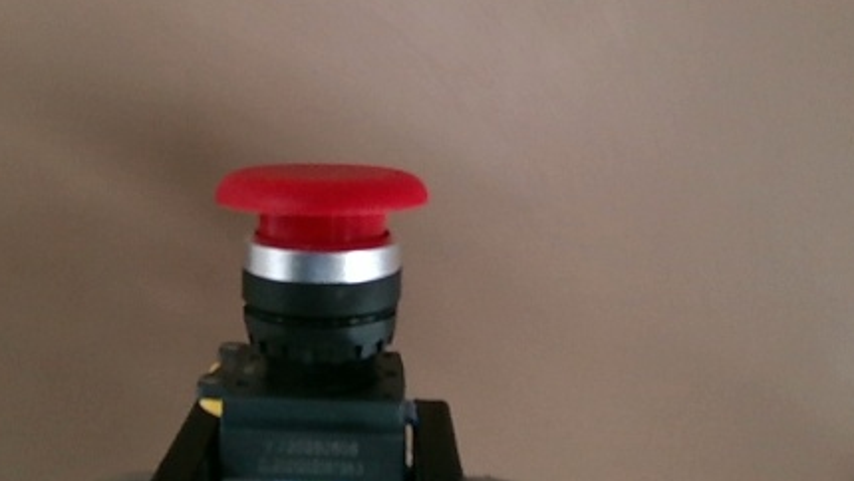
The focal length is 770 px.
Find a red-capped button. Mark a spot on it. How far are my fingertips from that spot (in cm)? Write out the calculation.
Where the fingertips would meet: pixel (325, 446), depth ≈ 16.4 cm
Red-capped button: pixel (324, 207), depth ≈ 14.3 cm
Ahead = object depth - fingertip depth = 14.3 - 16.4 = -2.1 cm
Right of the fingertips ≈ 0.1 cm
Down from the fingertips ≈ -5.2 cm
Straight-line distance = √(ahead² + right² + down²) = √((-2.1)² + 0.1² + (-5.2)²) = 5.6 cm
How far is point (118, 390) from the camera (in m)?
0.343
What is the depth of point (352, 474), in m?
0.136
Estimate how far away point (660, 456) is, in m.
0.352
